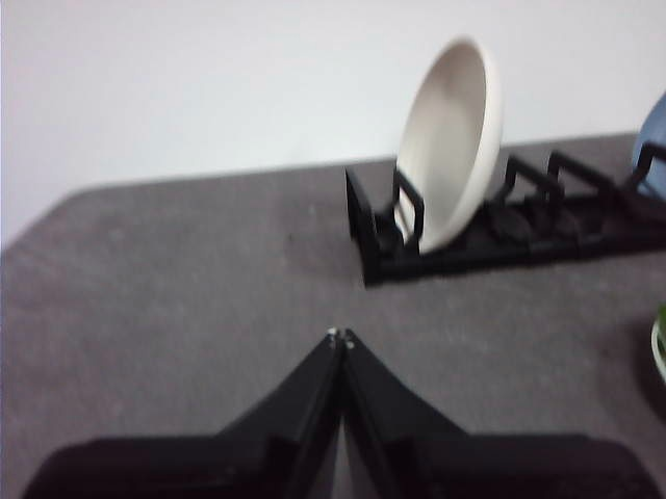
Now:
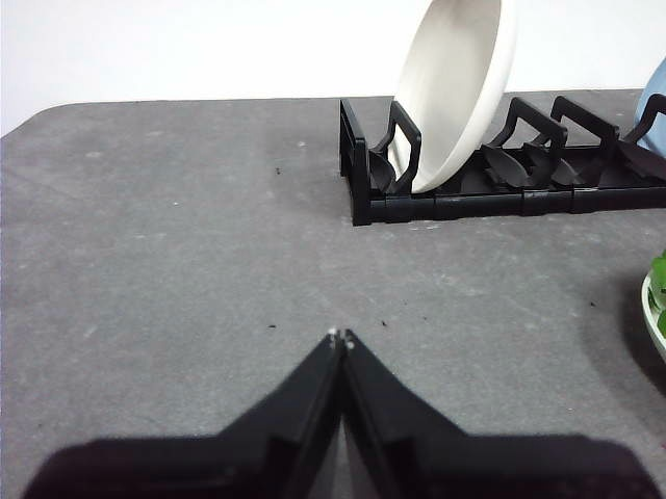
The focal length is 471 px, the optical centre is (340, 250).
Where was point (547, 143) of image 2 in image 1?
[547, 196]
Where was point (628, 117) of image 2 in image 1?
[625, 163]
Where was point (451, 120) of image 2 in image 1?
[451, 182]
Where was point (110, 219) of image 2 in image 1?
[134, 296]
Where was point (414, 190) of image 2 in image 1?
[422, 249]
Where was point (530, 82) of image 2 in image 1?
[527, 136]
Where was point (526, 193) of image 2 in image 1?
[531, 246]
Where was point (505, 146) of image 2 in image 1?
[507, 199]
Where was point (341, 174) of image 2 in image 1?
[351, 237]
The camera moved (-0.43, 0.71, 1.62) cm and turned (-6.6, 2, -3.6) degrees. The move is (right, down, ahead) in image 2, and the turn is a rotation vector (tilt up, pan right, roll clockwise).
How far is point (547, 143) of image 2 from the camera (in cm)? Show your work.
In image 1: (547, 196)
Lens distortion: small
Without the rotation = (547, 196) rotated by (6.6, -2, 3.6) degrees = (536, 154)
Shift in x = 536 − 547 = -11 px
Pixels from centre = 536 − 340 = 196 px
Depth = (focal length × move right − pixels from centre × move ahead) / shift = (471 × (-0.43) − 196 × 1.62) / (-11) = (-202.53 − 317.52) / (-11) = -520.05 / (-11) = 47.3 cm
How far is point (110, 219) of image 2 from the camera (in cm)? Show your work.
In image 1: (134, 296)
Lens distortion: small
Without the rotation = (134, 296) rotated by (6.6, -2, 3.6) degrees = (114, 228)
Shift in y = 228 − 219 = 9 px, too small to triangulate
Depth ≈ 41.9 cm
